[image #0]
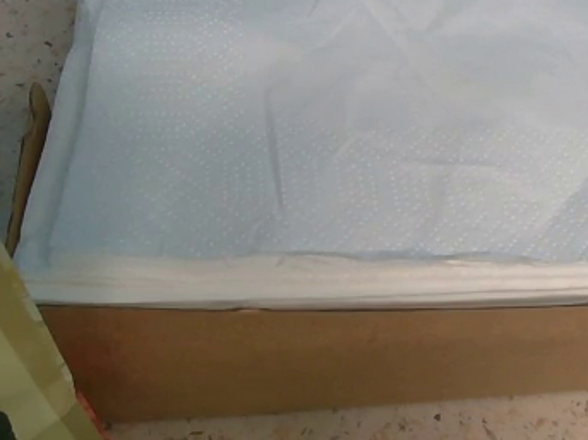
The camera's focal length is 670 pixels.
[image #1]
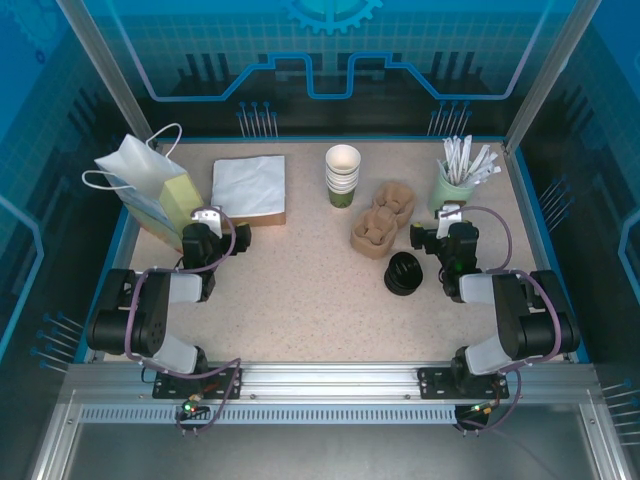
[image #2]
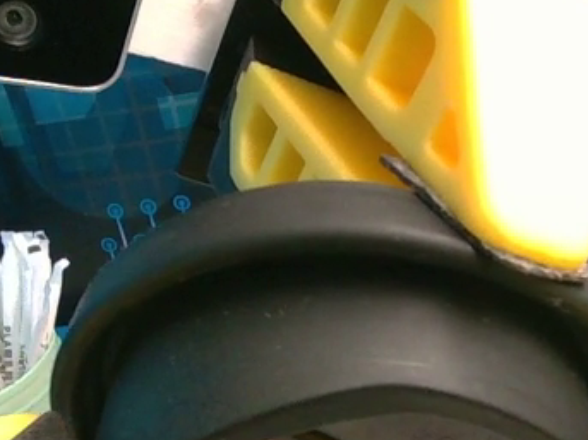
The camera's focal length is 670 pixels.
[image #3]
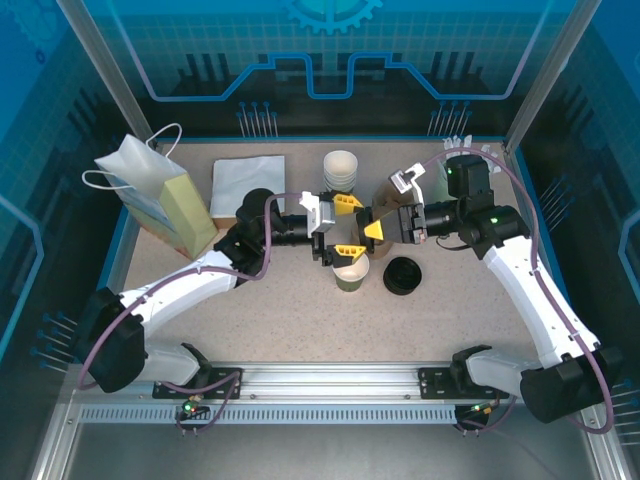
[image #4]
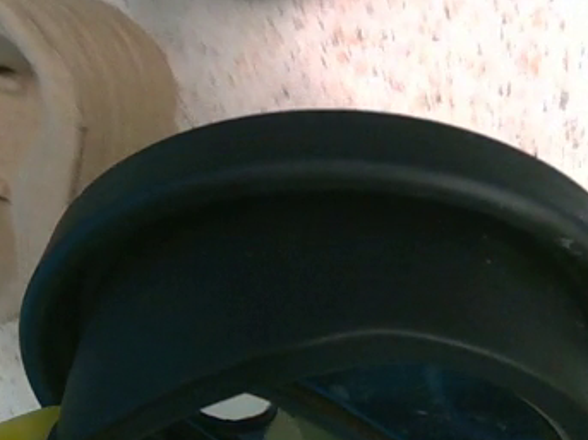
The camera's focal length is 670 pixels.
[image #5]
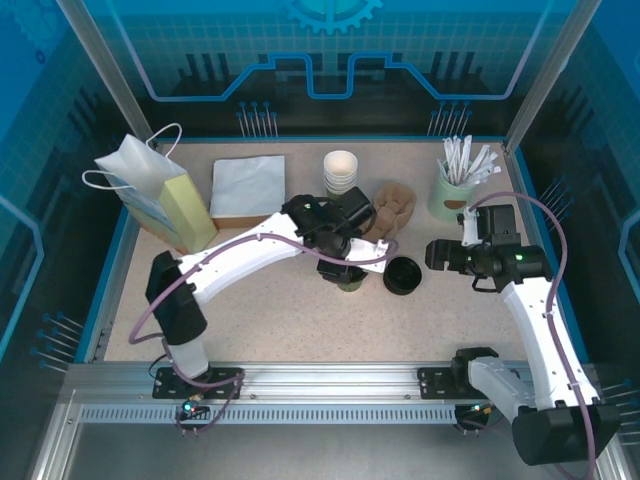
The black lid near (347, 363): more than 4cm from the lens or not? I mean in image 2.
Yes.
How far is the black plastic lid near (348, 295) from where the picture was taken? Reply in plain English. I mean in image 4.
The camera is 6.7cm from the black plastic lid near (348, 295).
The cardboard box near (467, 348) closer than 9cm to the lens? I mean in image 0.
No.
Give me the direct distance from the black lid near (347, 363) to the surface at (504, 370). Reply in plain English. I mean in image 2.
About 1.8cm.
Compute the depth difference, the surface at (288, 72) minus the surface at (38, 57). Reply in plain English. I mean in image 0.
Just about -8.4cm.
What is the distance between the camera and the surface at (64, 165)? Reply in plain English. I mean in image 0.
Depth: 13.7cm.
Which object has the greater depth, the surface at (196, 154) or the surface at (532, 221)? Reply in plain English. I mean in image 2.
The surface at (196, 154) is farther.
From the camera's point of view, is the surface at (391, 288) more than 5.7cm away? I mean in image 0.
Yes.
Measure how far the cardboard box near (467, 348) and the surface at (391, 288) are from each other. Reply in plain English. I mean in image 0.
Just about 3.2cm.
